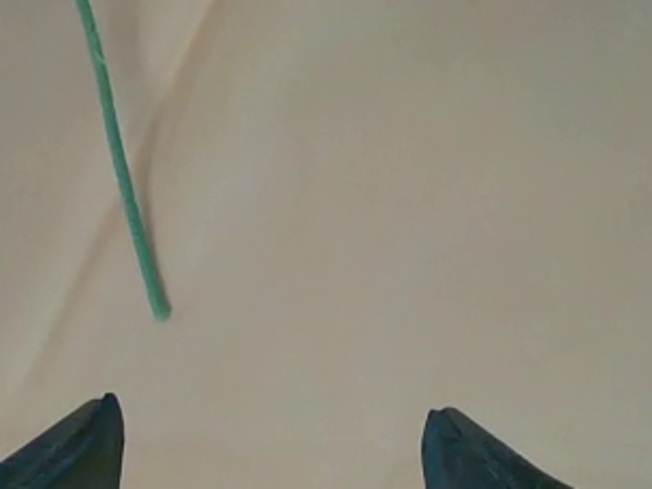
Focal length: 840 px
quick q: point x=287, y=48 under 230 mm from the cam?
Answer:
Nope.
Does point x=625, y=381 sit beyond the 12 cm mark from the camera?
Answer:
Yep.
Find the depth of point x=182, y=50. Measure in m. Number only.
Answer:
0.346
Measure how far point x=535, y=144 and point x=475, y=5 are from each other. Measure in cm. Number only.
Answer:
5.0
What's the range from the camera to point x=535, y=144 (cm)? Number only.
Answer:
27.2
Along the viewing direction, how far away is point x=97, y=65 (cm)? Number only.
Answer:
37.3
